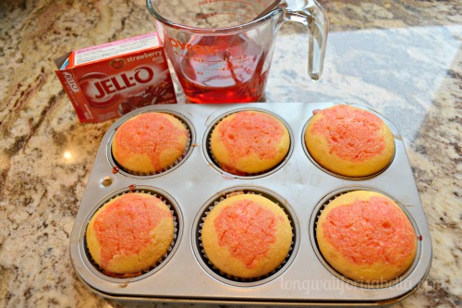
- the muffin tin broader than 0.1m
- yes
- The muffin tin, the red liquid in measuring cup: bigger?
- the muffin tin
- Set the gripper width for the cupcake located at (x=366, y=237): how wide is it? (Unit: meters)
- 0.073m
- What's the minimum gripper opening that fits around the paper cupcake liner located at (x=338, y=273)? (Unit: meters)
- 0.067m
